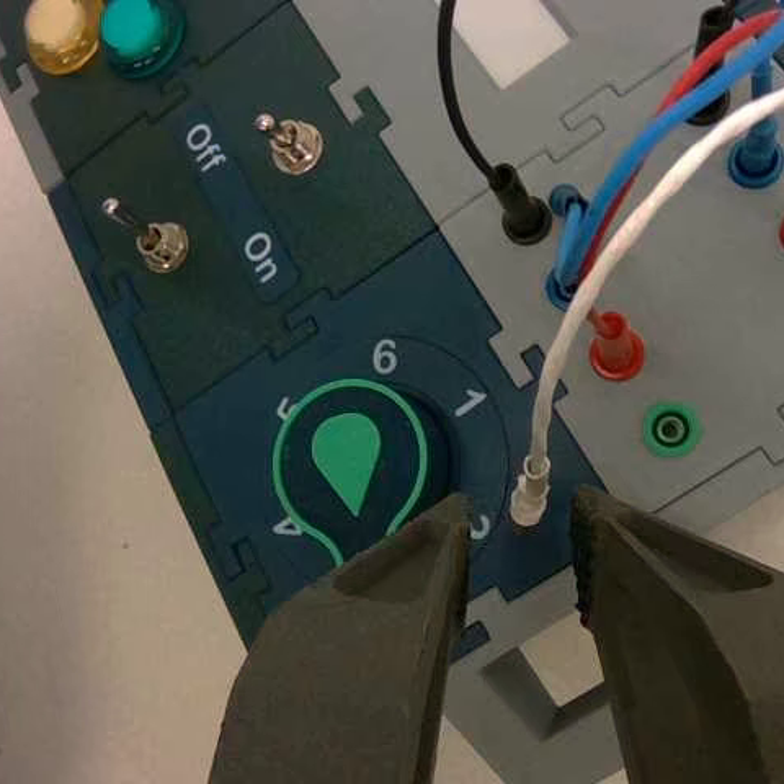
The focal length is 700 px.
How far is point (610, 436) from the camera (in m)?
0.18
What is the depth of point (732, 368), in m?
0.17
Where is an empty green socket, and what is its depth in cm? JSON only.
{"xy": [673, 428], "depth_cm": 17.4}
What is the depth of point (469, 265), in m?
0.19
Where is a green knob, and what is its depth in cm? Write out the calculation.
Pixel: (350, 463)
Endpoints: (284, 512), (421, 411)
Span in pixels = √((421 - 284)² + (512 - 411)²) = 170 px
True span ≈ 4.3 cm
Depth = focal length · true span / span in pixels = 700 · 4.3 / 170 = 17.7 cm
